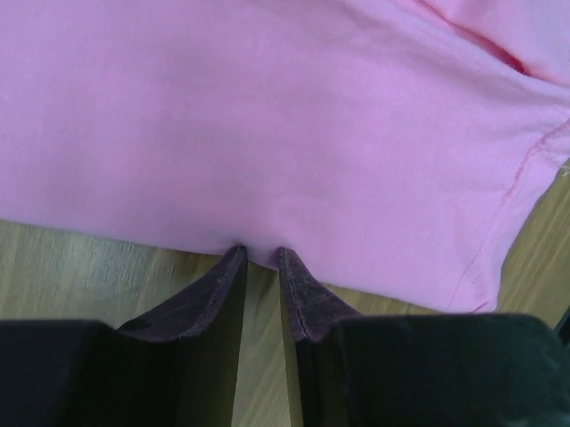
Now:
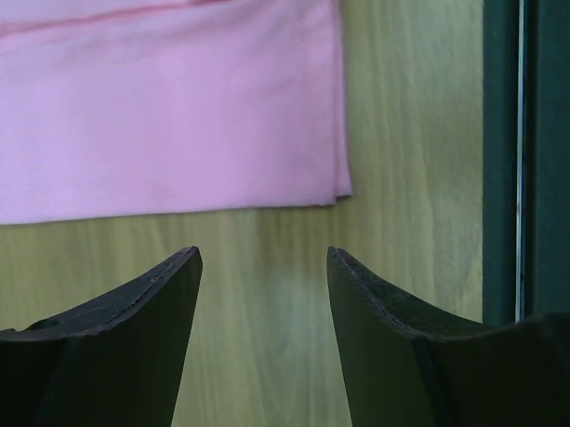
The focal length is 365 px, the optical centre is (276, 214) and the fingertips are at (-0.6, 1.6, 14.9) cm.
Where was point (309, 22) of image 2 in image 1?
[555, 143]
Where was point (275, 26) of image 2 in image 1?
[527, 126]
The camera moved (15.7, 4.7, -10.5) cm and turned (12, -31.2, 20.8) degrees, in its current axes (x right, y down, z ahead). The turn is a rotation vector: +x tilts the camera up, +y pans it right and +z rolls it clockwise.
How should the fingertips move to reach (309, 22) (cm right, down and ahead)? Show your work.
Same point in image 1: (555, 143)
Lens distortion: small
Without the rotation = (555, 143) rotated by (-12, 31.2, -20.8) degrees = (1019, -43)
Disparity in x = 1019 − 309 = 710 px
Pixels from centre = 1019 − 276 = 743 px
Depth = (focal length × move right − pixels from centre × move ahead) / disparity = (365 × 15.7 − 743 × (-10.5)) / 710 = (5730.5 − (-7801.5)) / 710 = 13532 / 710 = 19.1 cm
Right of the camera = (x − centre x) × depth / focal length = (309 − 276) × 19.1 / 365 = 1.7 cm
Down from the camera = (y − centre y) × depth / focal length = (22 − 214) × 19.1 / 365 = -10.0 cm
Offset = (right, down, depth) − fingertips = (1.7, -10.0, 19.1) − (-0.6, 1.6, 14.9) = (2.3, -11.6, 4.2) cm
Would closing now pinch that exact spot? no
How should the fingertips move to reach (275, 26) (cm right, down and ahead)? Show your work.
Same point in image 1: (527, 126)
Lens distortion: small
Without the rotation = (527, 126) rotated by (-12, 31.2, -20.8) degrees = (911, -30)
Disparity in x = 911 − 275 = 636 px
Pixels from centre = 911 − 276 = 635 px
Depth = (focal length × move right − pixels from centre × move ahead) / disparity = (365 × 15.7 − 635 × (-10.5)) / 636 = (5730.5 − (-6667.5)) / 636 = 12398 / 636 = 19.5 cm
Right of the camera = (x − centre x) × depth / focal length = (275 − 276) × 19.5 / 365 = -0.1 cm
Down from the camera = (y − centre y) × depth / focal length = (26 − 214) × 19.5 / 365 = -10.0 cm
Offset = (right, down, depth) − fingertips = (-0.1, -10.0, 19.5) − (-0.6, 1.6, 14.9) = (0.5, -11.6, 4.6) cm
Would closing now pinch that exact spot? no
